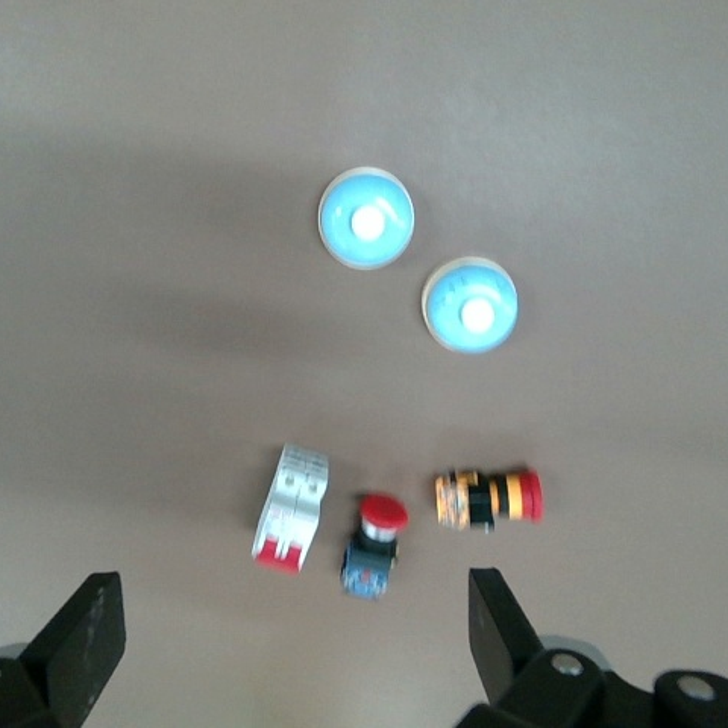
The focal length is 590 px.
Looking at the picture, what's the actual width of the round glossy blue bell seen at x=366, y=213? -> About 2.3 in, judging by the image.
